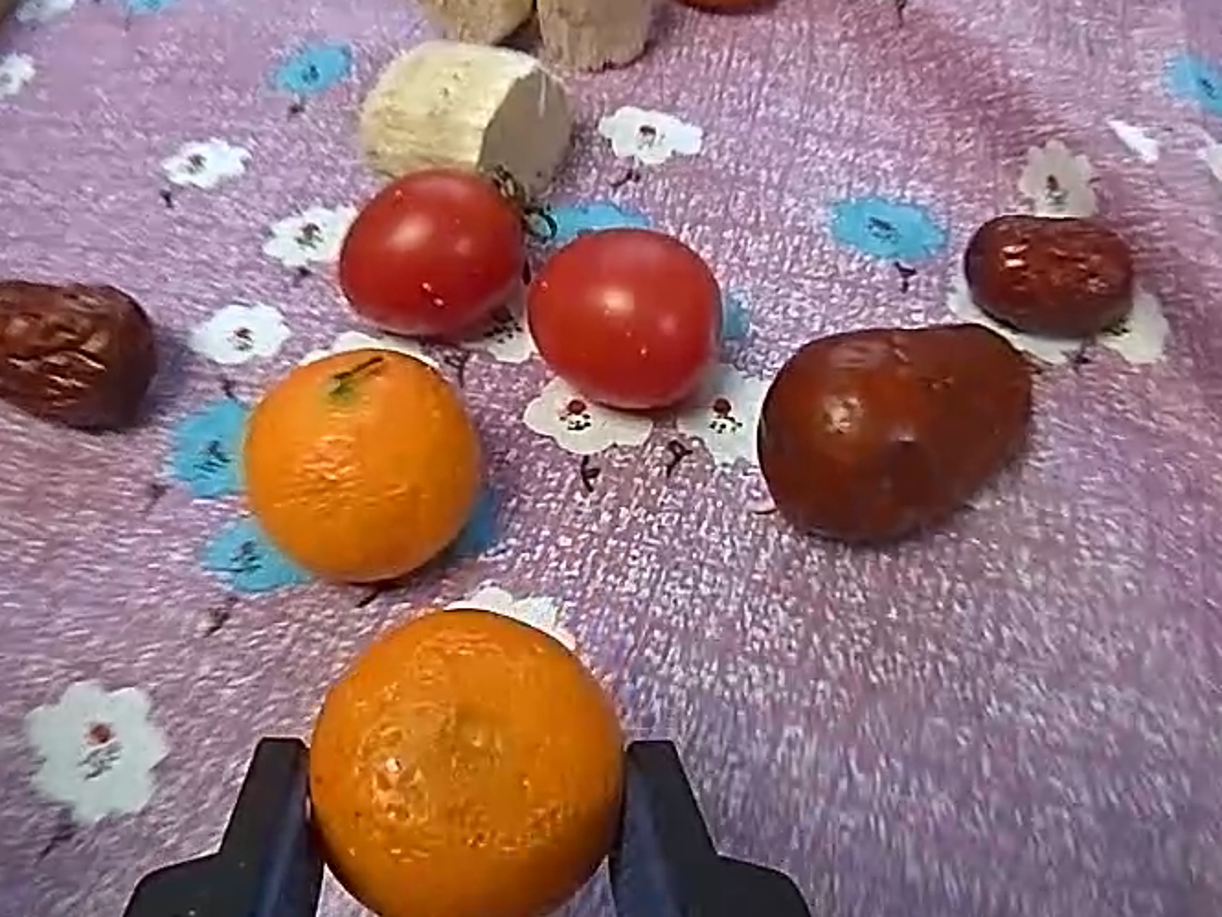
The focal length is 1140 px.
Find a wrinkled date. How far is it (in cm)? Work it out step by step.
Position in the image: (65, 355)
Edge pixels: (46, 419), (55, 285)
Apparent span = √((55 - 46)² + (419 - 285)²) = 134 px
Physical span ≈ 2.4 cm
Depth = focal length · physical span / apparent span = 1140 · 2.4 / 134 = 20.4 cm
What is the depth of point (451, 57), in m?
0.209
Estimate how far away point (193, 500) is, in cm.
19.1
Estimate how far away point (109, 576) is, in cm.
18.3
